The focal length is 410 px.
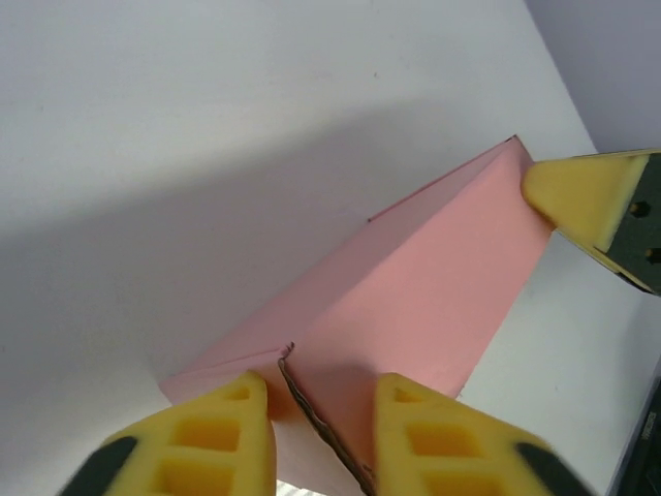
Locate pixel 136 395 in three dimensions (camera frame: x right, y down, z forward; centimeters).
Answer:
(-7.0, 5.4, 14.9)

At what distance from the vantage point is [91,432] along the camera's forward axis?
0.138m

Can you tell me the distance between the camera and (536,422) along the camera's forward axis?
0.931 ft

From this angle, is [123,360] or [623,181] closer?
[623,181]

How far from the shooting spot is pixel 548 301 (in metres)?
0.342

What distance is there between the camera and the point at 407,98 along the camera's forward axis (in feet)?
1.011

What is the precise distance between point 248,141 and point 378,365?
0.499 feet

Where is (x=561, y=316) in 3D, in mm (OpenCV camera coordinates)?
(203, 59, 347)

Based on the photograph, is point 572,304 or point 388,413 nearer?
point 388,413

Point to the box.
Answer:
(413,280)

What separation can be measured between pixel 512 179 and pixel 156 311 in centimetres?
14.5

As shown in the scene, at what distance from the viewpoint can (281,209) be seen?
0.211 metres

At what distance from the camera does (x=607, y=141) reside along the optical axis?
0.532m

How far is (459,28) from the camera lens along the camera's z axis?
395 mm

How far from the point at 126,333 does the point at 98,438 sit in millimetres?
37

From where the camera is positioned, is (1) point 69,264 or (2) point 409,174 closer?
(1) point 69,264

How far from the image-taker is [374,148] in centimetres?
26.8

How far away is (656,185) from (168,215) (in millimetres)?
177
